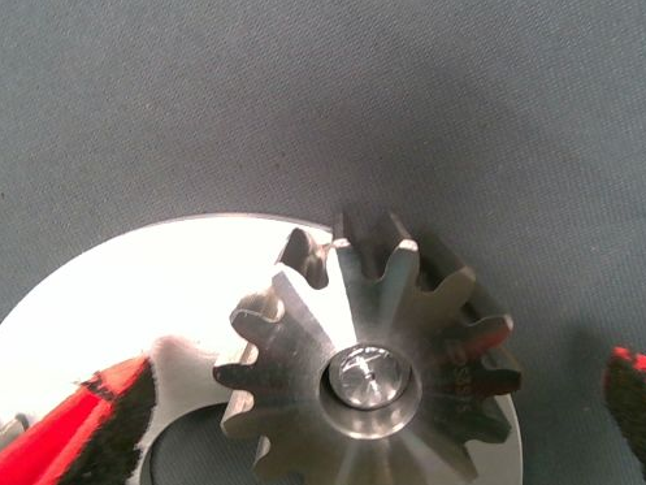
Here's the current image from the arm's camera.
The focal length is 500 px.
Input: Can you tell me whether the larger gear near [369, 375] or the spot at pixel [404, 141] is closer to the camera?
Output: Pretty sure it's the larger gear near [369, 375].
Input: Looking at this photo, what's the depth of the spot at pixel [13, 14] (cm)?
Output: Roughly 10.0 centimeters.
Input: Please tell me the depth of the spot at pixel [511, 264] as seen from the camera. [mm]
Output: Its depth is about 114 millimeters.
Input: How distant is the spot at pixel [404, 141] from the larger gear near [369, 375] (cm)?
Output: Looks like 5.1 centimeters.
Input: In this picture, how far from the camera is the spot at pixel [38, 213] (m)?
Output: Depth: 0.111 meters.
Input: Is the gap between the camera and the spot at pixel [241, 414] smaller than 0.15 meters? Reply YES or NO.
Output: YES
